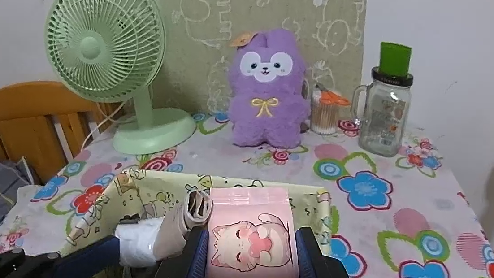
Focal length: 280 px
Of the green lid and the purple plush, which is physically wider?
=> the purple plush
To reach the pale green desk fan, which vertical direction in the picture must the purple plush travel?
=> up
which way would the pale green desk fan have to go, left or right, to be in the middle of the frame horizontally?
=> right
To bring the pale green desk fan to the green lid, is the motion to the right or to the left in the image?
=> right
